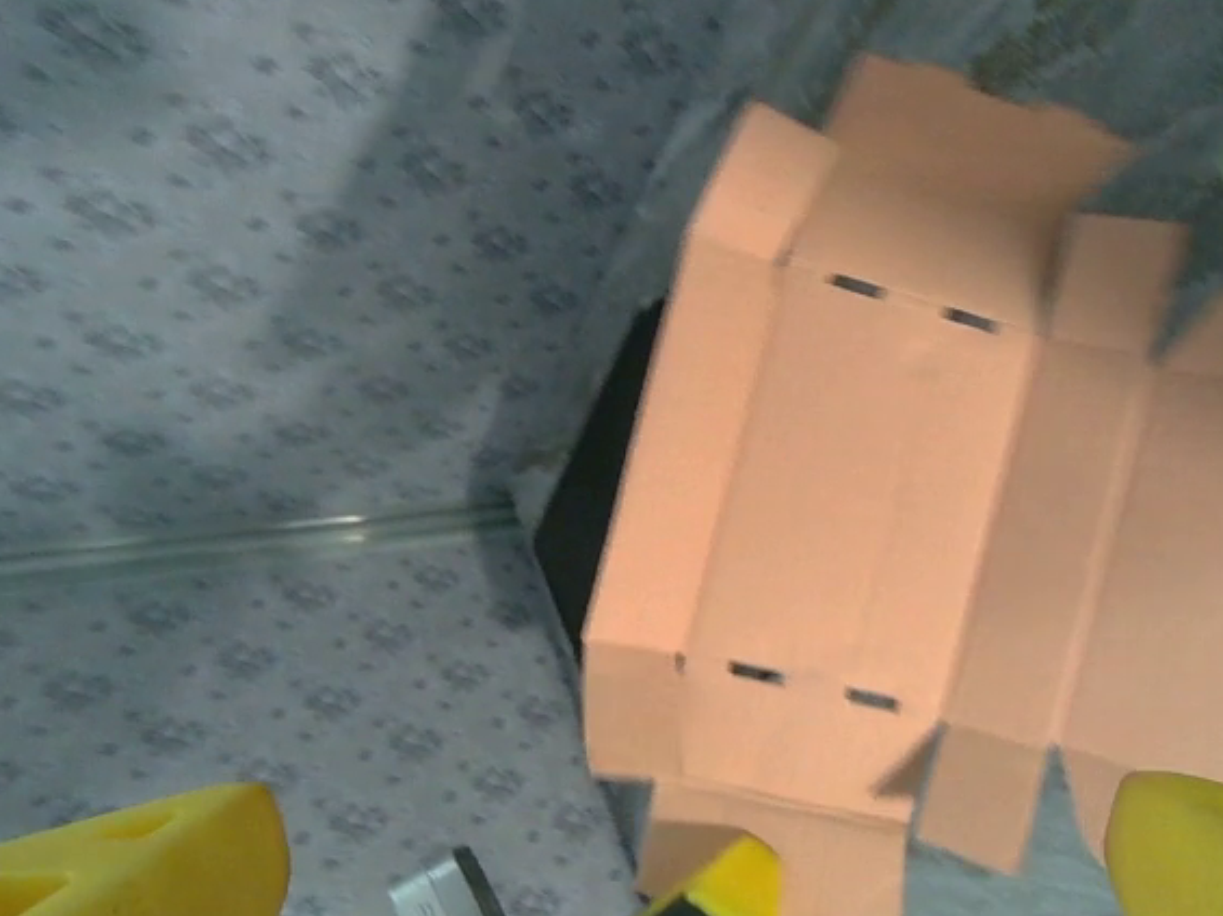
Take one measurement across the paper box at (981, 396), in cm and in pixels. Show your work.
Real size ≈ 26.3 cm
Endpoints: (981, 96), (981, 862)
Apparent size = 862 − 96 = 766 px
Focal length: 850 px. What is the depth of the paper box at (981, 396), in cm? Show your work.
Depth = focal length × real size ÷ apparent size = 850 × 26.3 ÷ 766 = 29.2 cm
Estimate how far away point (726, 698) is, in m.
0.30
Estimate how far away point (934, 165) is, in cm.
29.8
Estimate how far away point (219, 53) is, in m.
0.48
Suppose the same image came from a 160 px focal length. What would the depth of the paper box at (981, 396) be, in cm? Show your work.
Depth = focal length × real size ÷ apparent size = 160 × 26.3 ÷ 766 = 5.5 cm
